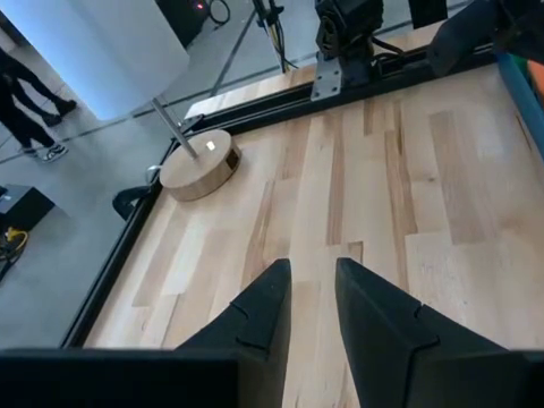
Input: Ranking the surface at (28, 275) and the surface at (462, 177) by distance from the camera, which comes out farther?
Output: The surface at (28, 275).
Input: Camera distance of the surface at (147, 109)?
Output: 378.1 cm.
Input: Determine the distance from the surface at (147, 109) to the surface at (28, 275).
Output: 195.3 cm.
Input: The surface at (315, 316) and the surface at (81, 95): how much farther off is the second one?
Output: 11.9 cm.
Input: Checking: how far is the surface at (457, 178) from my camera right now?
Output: 39.8 cm.
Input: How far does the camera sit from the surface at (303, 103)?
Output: 61.0 cm.
